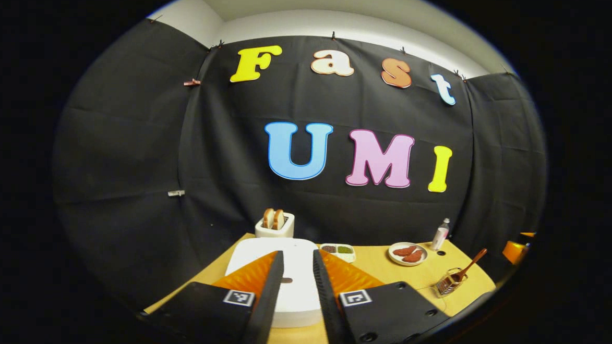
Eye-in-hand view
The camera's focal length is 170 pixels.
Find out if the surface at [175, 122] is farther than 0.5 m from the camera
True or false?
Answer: True.
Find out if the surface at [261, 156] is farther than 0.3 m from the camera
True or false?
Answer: True.
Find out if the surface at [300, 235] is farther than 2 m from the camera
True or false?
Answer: False.
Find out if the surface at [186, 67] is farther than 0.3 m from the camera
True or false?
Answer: True.
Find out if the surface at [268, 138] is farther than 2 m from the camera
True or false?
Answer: False.
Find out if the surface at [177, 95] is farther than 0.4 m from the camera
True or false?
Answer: True.
